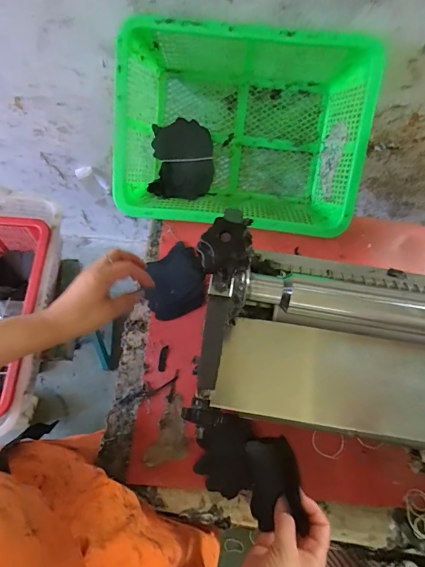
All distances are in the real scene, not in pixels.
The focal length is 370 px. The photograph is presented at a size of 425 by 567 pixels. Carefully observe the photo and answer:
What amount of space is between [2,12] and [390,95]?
65.1cm

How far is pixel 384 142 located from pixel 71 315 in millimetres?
692

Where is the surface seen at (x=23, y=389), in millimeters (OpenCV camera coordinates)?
(-355, 199, 694)

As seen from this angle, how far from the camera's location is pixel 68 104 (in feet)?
2.52

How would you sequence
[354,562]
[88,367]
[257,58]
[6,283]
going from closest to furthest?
1. [354,562]
2. [257,58]
3. [6,283]
4. [88,367]

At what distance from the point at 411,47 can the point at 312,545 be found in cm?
67.3

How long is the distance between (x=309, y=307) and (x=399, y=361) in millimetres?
116

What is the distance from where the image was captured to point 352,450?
21.21 inches

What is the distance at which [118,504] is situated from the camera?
16.25 inches

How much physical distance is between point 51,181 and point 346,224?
845 mm

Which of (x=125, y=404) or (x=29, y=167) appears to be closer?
(x=125, y=404)

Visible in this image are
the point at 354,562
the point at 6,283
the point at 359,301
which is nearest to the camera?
the point at 359,301

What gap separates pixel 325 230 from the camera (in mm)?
610

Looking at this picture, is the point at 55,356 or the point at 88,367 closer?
the point at 55,356

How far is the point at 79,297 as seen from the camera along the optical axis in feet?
1.39

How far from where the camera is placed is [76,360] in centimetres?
128.5

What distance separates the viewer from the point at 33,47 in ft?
2.12

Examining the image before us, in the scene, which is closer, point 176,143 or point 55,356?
point 176,143

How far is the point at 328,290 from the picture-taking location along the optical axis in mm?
383

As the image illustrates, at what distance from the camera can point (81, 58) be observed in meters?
0.66

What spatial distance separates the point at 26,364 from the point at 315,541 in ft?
1.87

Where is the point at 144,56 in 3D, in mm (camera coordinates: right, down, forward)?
(-109, -362, 590)

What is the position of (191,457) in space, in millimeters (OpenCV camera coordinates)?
(-31, 251, 532)
